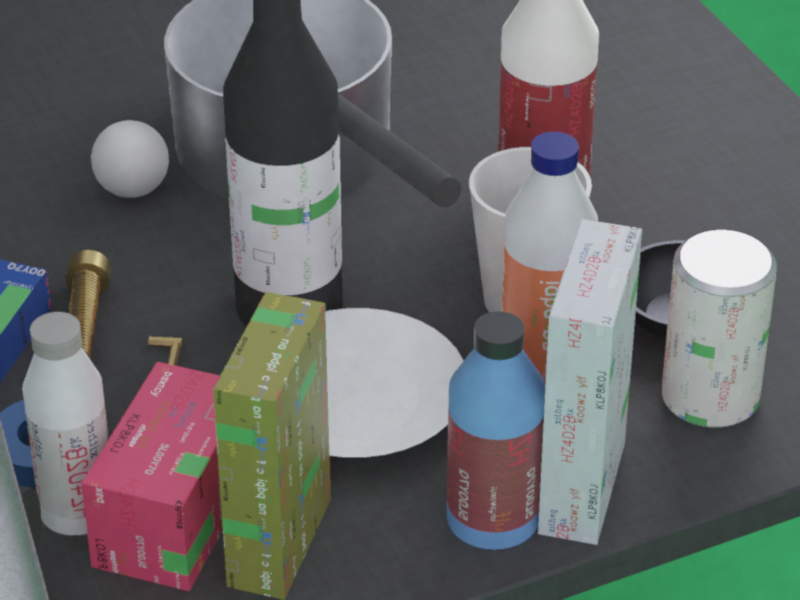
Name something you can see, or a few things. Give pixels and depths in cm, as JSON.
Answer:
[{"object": "ball", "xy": [129, 159], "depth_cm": 173.1}, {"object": "box", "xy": [273, 443], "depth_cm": 137.1}]

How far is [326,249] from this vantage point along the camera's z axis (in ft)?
5.283

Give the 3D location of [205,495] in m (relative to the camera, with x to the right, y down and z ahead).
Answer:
(-0.120, 0.120, 1.453)

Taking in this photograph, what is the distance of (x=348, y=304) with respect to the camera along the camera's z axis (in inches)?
65.92

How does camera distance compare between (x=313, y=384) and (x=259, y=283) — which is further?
(x=259, y=283)

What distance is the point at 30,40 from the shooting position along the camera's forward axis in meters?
1.934

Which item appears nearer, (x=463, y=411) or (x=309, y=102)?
(x=463, y=411)

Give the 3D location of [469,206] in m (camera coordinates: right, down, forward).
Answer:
(0.052, -0.070, 1.762)

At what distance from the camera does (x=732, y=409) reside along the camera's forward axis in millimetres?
1561

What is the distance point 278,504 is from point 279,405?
0.074m

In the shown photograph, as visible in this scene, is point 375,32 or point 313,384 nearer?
point 313,384

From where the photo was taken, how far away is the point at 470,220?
5.737 ft

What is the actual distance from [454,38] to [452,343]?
1.255ft

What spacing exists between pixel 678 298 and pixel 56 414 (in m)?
0.405

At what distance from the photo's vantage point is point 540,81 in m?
1.659

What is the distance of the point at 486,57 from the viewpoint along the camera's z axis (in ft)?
6.280

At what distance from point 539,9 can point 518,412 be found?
35.0cm

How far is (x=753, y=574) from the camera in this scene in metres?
2.388
